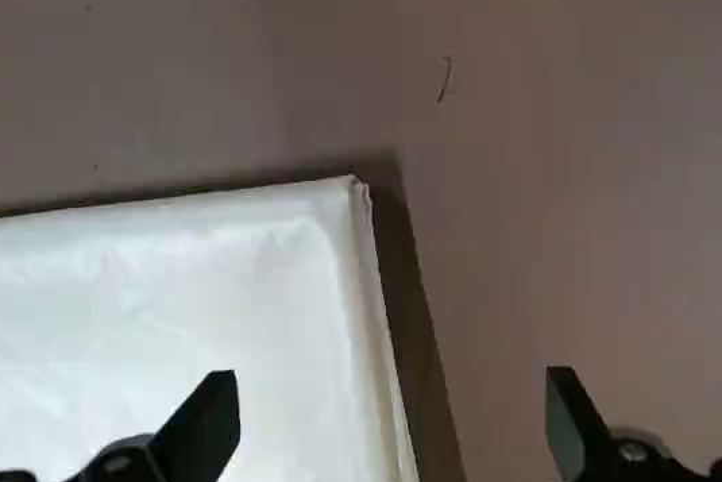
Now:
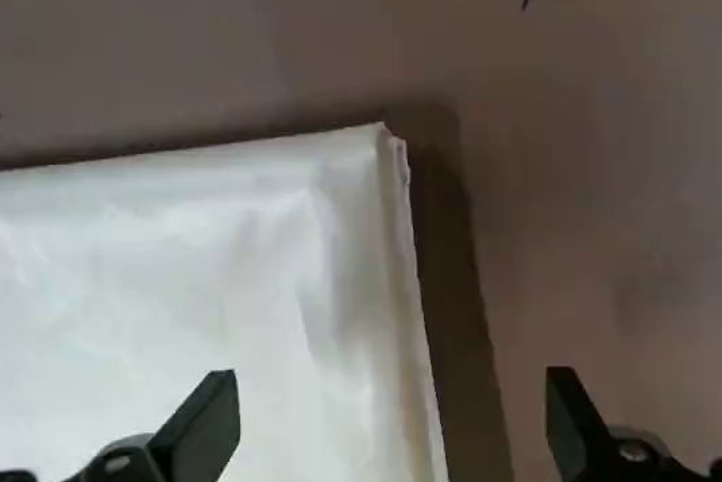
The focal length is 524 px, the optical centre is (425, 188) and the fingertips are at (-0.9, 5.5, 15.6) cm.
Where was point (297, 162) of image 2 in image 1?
[298, 200]
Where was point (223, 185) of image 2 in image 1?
[251, 215]
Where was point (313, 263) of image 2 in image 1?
[309, 273]
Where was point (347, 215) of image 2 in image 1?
[331, 236]
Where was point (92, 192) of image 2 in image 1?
[164, 219]
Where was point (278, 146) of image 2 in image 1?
[284, 189]
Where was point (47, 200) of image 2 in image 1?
[132, 224]
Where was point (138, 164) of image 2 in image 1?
[196, 200]
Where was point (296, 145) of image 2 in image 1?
[296, 188]
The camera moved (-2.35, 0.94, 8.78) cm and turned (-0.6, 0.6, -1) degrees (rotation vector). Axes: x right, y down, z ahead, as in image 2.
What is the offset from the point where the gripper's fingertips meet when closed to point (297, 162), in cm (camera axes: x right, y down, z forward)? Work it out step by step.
Match in image 1: (298, 200)
Lens distortion: small
Corrected for the turn = (298, 200) rotated by (0.6, -0.6, 1) degrees = (292, 192)
Disparity in y = 192 - 162 = 30 px
Pixels from centre = 192 - 188 = 4 px
Depth = (focal length * move down - pixels from centre * move ahead) / disparity = (524 * 0.94 - 4 * 8.78) / 30 = (492.56 - 35.12) / 30 = 457.44 / 30 = 15.2 cm
Right of the camera = (x - centre x) * depth / focal length = (297 - 425) * 15.2 / 524 = -3.7 cm
Down from the camera = (y - centre y) * depth / focal length = (162 - 188) * 15.2 / 524 = -0.8 cm
Offset = (right, down, depth) - fingertips = (-3.7, -0.8, 15.2) - (-0.9, 5.5, 15.6) = (-2.8, -6.3, -0.4) cm
Would the fingertips close on that exact spot? no
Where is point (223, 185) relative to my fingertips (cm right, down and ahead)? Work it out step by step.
Match in image 1: (251, 215)
Lens distortion: small
Corrected for the turn = (251, 215) rotated by (0.6, -0.6, 1) degrees = (245, 206)
Disparity in x = 245 - 223 = 22 px
Pixels from centre = 245 - 425 = -180 px
Depth = (focal length * move right - pixels from centre * move ahead) / disparity = (524 * (-2.35) - (-180) * 8.78) / 22 = (-1231.4 - (-1580.4)) / 22 = 349 / 22 = 15.9 cm
Right of the camera = (x - centre x) * depth / focal length = (223 - 425) * 15.9 / 524 = -6.1 cm
Down from the camera = (y - centre y) * depth / focal length = (185 - 188) * 15.9 / 524 = -0.1 cm
Offset = (right, down, depth) - fingertips = (-6.1, -0.1, 15.9) - (-0.9, 5.5, 15.6) = (-5.2, -5.6, 0.3) cm
Would the fingertips close on that exact spot? no
